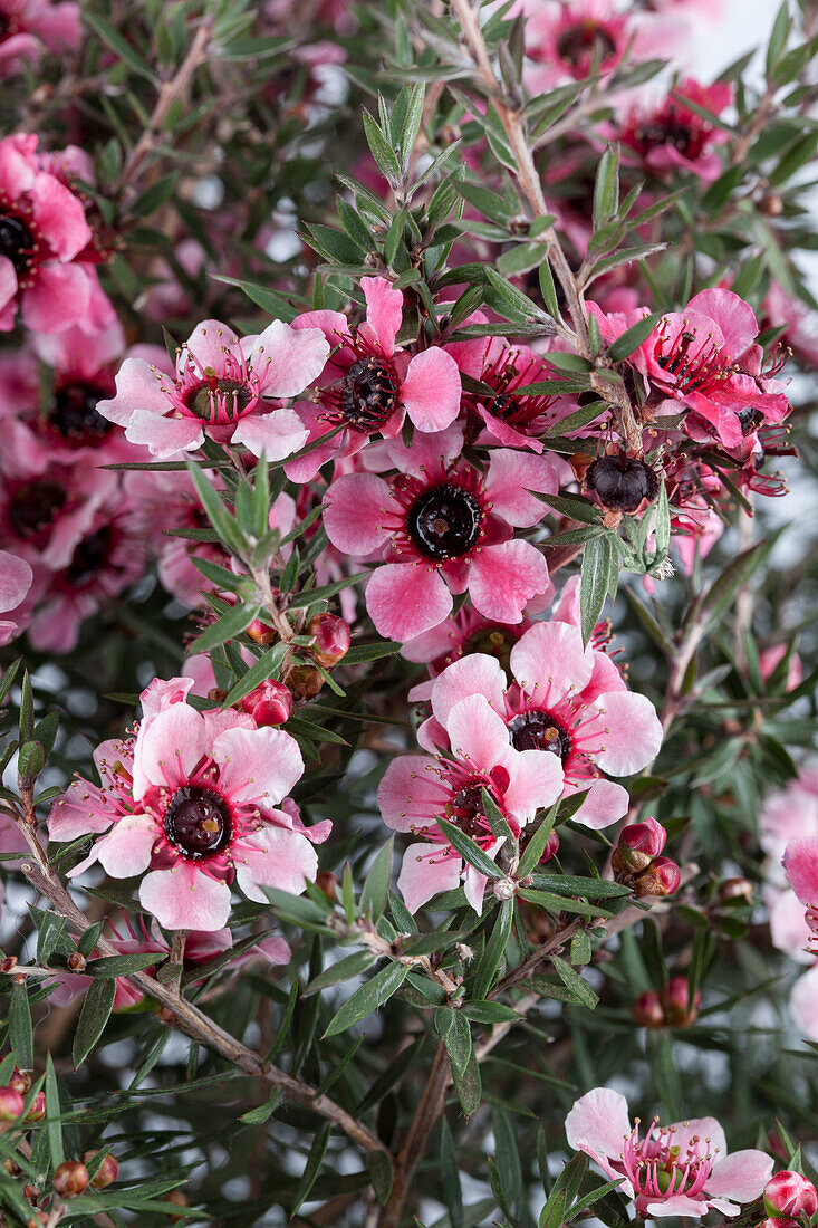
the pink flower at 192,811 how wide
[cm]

A gripper closing on the pink flower at 192,811 needs an opening of about 2.2 cm.

